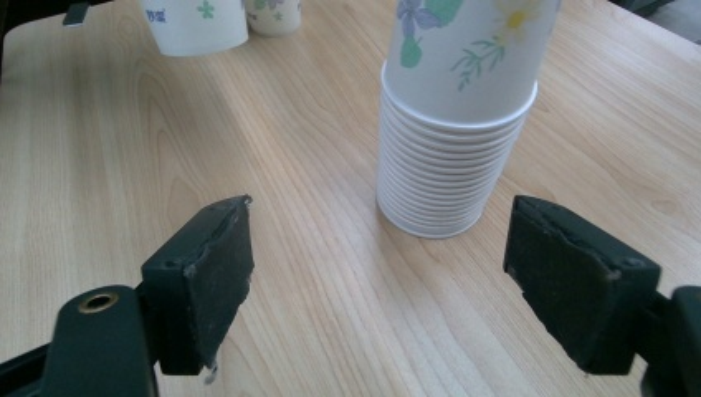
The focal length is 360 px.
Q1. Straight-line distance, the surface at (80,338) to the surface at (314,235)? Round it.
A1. 18 centimeters.

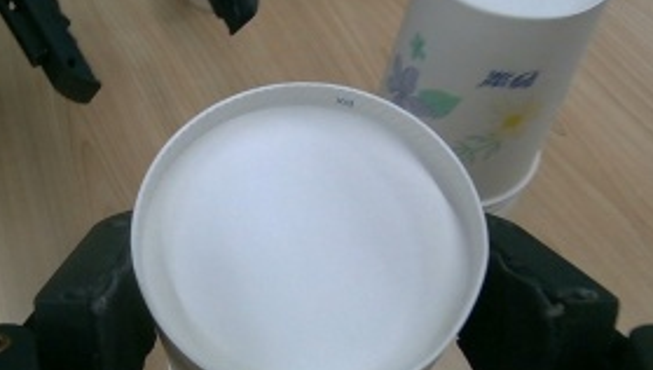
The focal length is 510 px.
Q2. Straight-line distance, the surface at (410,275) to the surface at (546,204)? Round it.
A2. 27 centimeters.

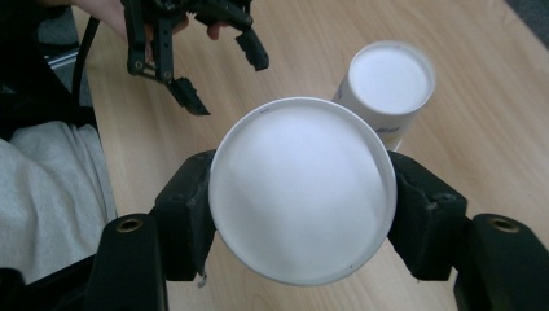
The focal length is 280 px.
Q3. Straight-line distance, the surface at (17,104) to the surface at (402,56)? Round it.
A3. 43 centimeters.

